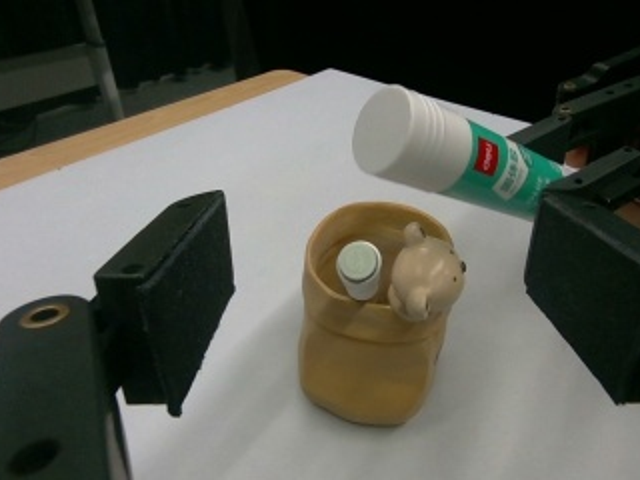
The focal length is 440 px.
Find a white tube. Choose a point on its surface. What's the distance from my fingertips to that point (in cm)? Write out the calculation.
Where the fingertips would meet: pixel (369, 221), depth: about 10.8 cm
White tube: pixel (359, 269), depth: about 11.7 cm
Forward = object depth - fingertip depth = 11.7 - 10.8 = 0.9 cm
Right of the fingertips: about -0.2 cm
Down from the fingertips: about 1.2 cm
Total distance = sqrt(forward^2 + right^2 + down^2) = sqrt(0.9^2 + (-0.2)^2 + 1.2^2) = 1.5 cm
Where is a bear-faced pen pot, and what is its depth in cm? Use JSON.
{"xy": [373, 331], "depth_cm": 17.2}
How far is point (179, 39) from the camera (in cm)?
223.6
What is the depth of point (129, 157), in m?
0.403
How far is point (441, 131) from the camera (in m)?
0.123
